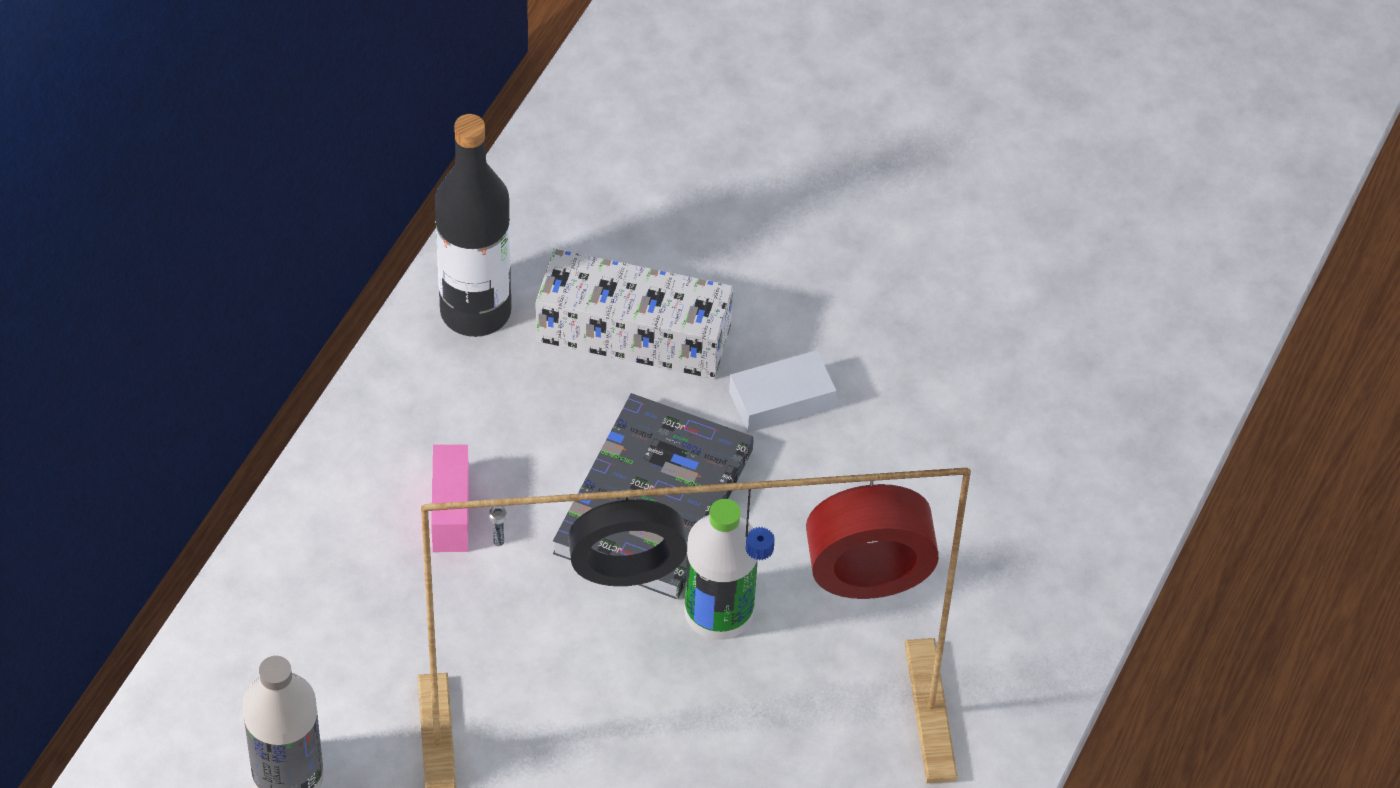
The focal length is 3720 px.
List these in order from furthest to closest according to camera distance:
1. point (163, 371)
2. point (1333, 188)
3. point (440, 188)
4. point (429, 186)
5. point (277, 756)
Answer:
point (429, 186), point (163, 371), point (1333, 188), point (440, 188), point (277, 756)

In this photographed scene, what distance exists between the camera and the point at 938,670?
3.601 meters

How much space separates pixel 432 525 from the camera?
12.222ft

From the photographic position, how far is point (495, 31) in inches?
198.17

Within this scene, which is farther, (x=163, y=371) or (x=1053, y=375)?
(x=163, y=371)

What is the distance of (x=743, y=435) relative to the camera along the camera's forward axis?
383.1 cm

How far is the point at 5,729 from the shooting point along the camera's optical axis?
4.376 m

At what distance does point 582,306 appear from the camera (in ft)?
12.679

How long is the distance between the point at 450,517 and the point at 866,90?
0.756m

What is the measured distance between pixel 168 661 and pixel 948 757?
0.775 m

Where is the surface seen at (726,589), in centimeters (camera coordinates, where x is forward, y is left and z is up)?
(363.9, -2.6, -19.1)

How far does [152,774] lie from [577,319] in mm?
659

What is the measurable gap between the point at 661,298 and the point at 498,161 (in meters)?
0.305

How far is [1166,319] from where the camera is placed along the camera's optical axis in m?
3.965

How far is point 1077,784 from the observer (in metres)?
4.528

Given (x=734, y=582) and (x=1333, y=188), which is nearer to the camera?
(x=734, y=582)

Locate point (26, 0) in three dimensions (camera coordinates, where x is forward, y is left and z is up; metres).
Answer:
(3.699, 0.670, 0.391)
